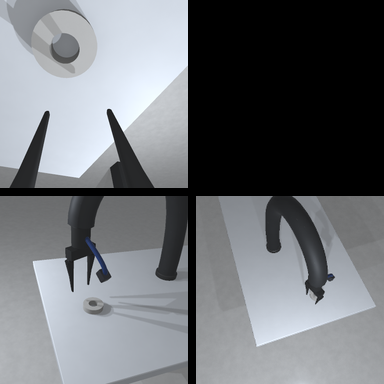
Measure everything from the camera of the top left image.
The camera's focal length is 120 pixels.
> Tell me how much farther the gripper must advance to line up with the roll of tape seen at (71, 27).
~3.8 cm
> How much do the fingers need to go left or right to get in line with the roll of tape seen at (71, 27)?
0.6 cm to the left
